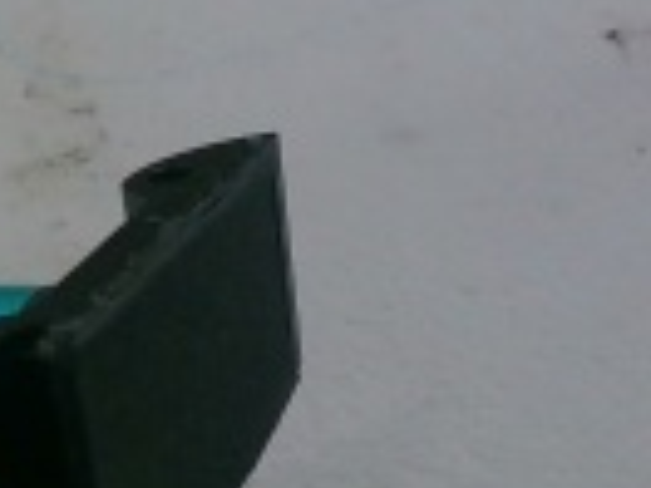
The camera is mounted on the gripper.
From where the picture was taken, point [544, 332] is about 6.8 inches away.
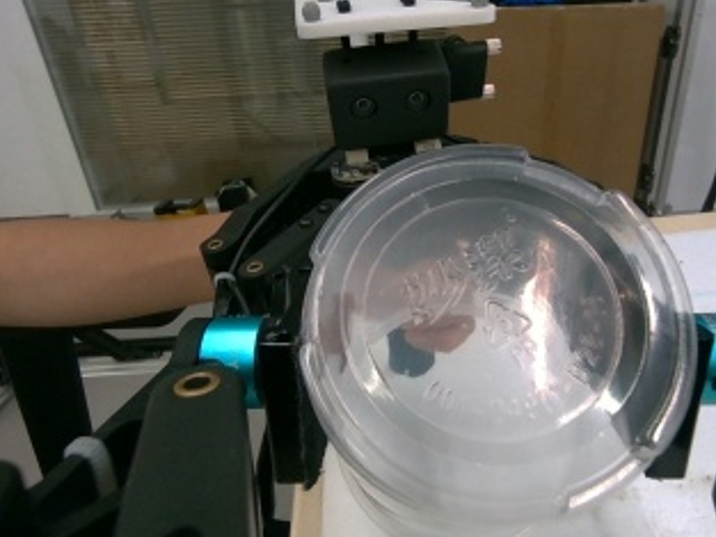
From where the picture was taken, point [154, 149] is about 109.9 inches away.
